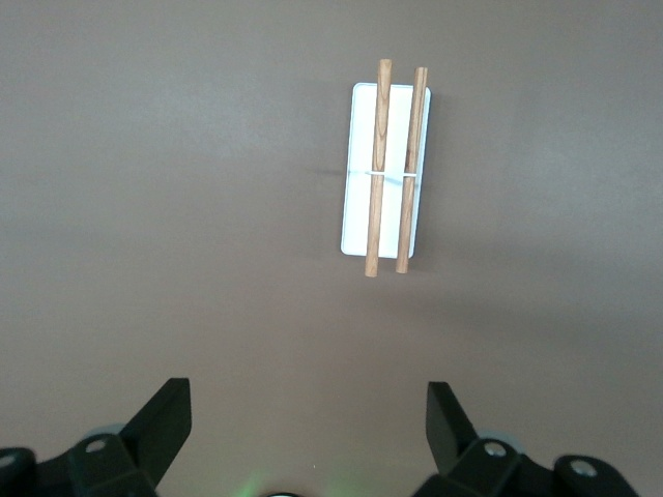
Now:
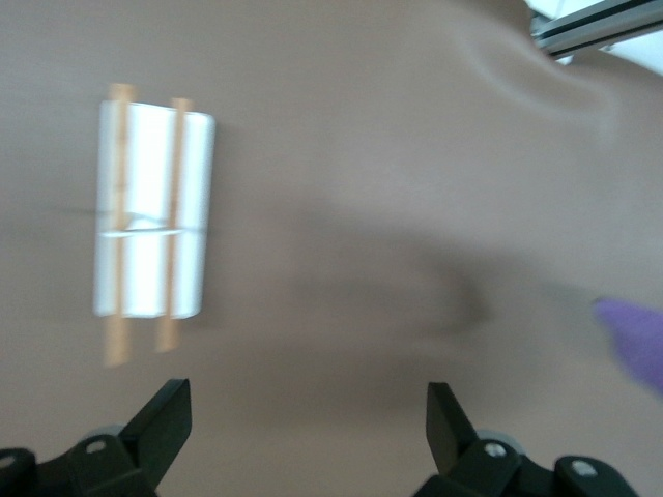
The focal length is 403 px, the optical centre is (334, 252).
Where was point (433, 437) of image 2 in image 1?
on the gripper
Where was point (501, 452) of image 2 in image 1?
on the gripper
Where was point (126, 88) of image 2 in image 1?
[388, 62]
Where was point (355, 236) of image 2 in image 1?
[560, 187]
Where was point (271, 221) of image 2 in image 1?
[480, 175]
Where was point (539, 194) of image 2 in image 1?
out of view
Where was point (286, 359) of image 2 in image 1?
[491, 303]
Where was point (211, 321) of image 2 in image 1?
[427, 263]
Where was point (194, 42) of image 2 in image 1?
[418, 29]
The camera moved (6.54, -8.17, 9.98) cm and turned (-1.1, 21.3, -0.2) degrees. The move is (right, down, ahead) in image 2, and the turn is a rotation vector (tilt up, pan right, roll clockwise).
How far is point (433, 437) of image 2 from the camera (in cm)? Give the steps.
In image 1: it moves with the camera, so can't triangulate
Depth by eye: about 14.0 cm
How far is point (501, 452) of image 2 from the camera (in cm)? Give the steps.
In image 1: it moves with the camera, so can't triangulate
Depth by eye: about 10.3 cm
